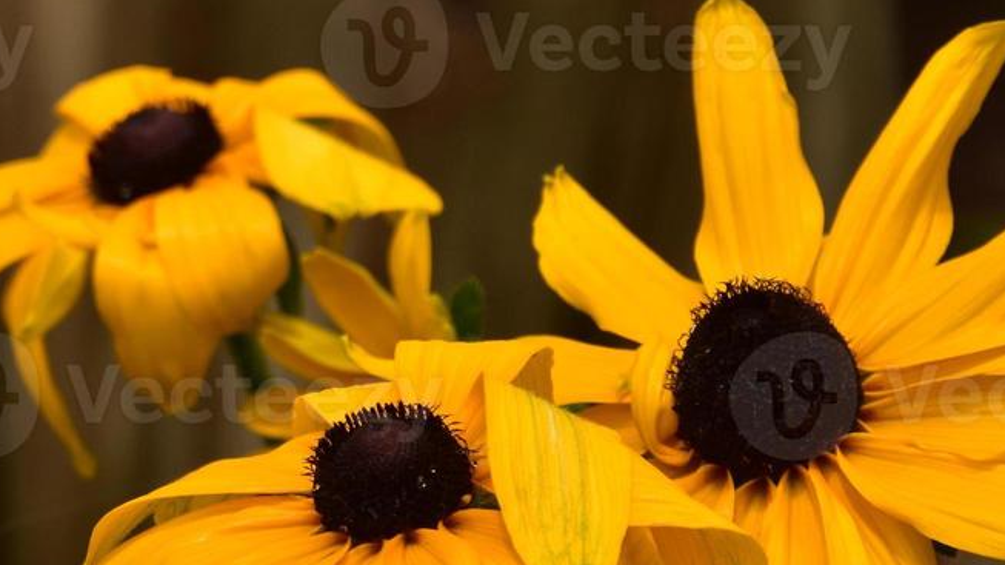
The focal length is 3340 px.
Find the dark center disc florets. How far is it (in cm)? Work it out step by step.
Pixel: (764, 381)
Edges: (759, 282), (770, 479)
Apparent size = √((770 − 759)² + (479 − 282)²) = 197 px
True size ≈ 1.8 cm
Depth = focal length × true size ÷ apparent size = 3340 × 1.8 ÷ 197 = 30.5 cm
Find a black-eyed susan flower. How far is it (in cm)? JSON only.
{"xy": [867, 390], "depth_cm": 31.3}
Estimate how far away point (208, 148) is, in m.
0.367
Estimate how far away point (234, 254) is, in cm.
34.3
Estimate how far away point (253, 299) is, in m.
0.344
